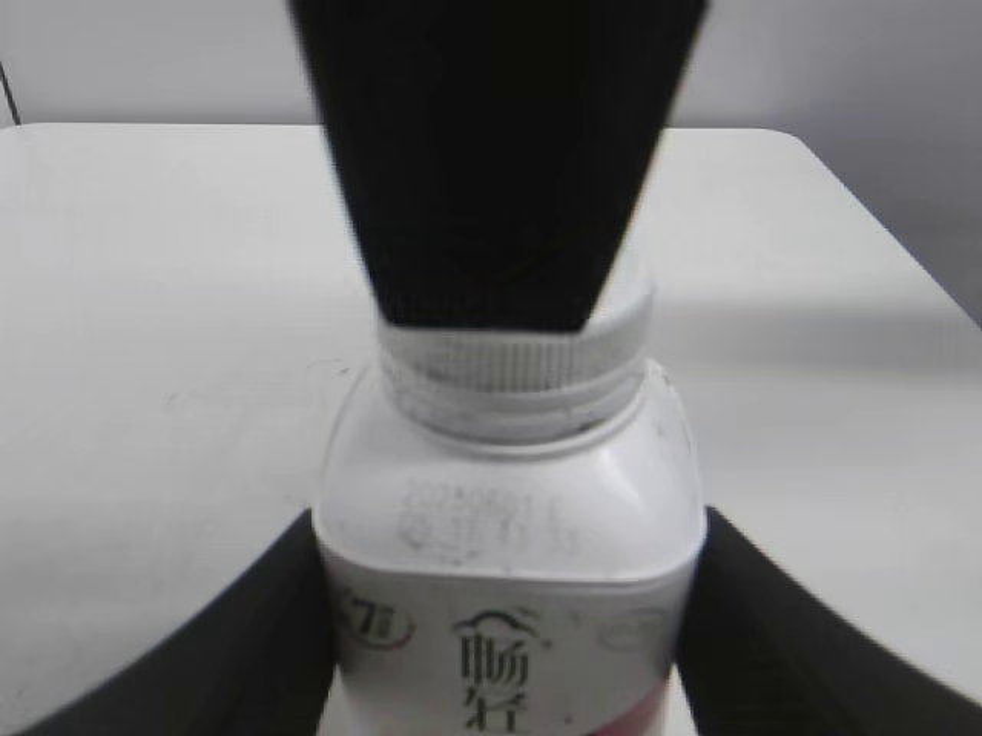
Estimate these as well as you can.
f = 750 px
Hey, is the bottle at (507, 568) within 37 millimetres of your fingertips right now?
Yep
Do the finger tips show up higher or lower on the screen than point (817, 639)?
The finger tips are higher in the 2D image.
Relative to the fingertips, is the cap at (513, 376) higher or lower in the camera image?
The cap at (513, 376) is higher in the camera image.
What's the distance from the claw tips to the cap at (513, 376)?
The cap at (513, 376) sits 4.1 centimetres from the gripper's fingertips.
